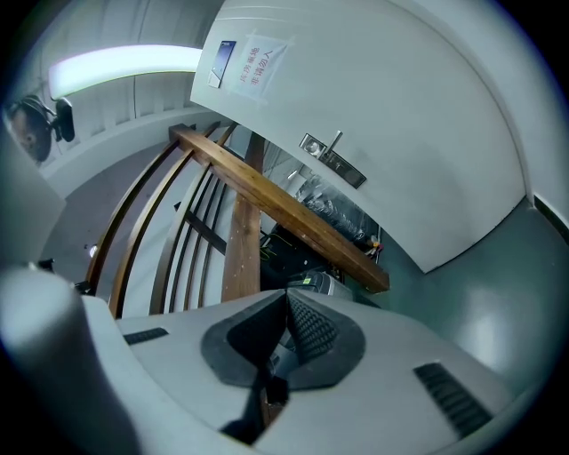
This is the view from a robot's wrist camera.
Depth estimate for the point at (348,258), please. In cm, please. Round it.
89
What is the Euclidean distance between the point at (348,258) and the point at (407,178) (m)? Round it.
0.62
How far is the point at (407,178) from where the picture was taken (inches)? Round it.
18
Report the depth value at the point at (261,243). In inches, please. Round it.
57
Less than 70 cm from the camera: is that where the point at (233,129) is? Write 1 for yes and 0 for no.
0
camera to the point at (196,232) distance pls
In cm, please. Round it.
200
